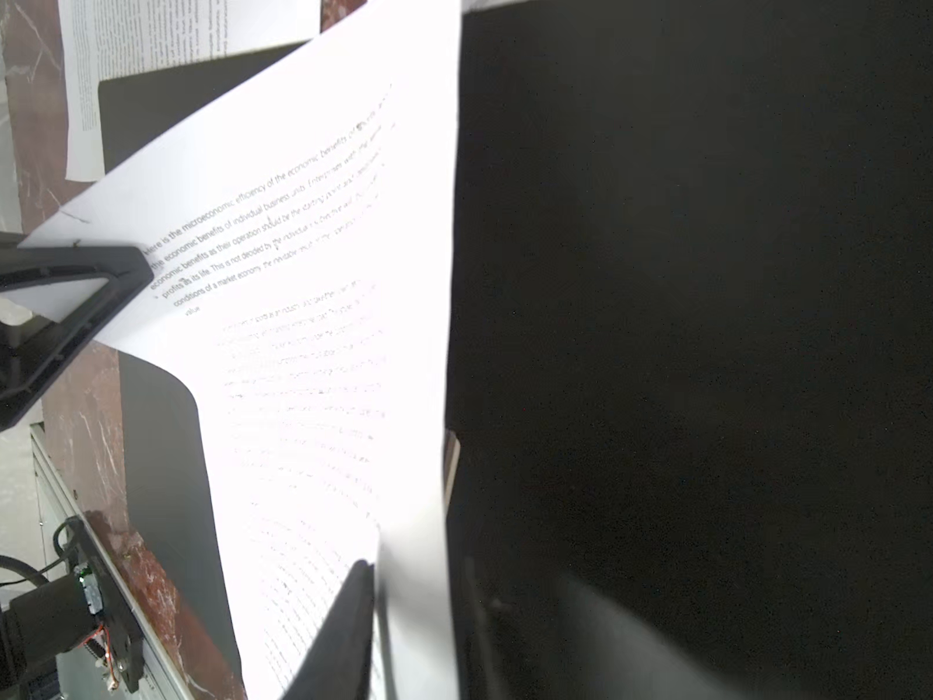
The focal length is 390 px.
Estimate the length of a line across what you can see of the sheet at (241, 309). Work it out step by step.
Real size ≈ 25.3 cm
Opposite edges: (240, 649), (242, 85)
Size in the image = sqrt((242 - 240)^2 + (649 - 85)^2) = 564 px
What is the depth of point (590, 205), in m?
0.088
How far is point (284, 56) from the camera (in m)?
0.141
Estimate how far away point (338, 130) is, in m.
0.124
